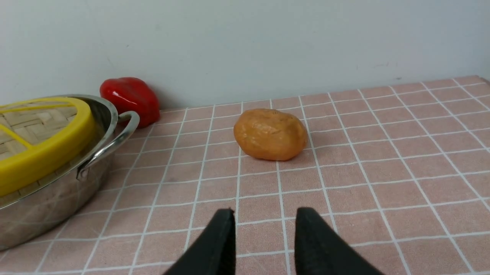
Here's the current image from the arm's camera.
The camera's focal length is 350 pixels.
depth from camera for the orange potato-like toy at <270, 134>
Give it in m. Answer in JSON. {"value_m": 0.41}
How wide is the orange potato-like toy at <270, 134>, so I know how far to open the claw, in m? Answer in JSON. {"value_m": 0.06}
How far does the orange potato-like toy at <270, 134> extend at its longest, in m? Answer in JSON. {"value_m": 0.09}
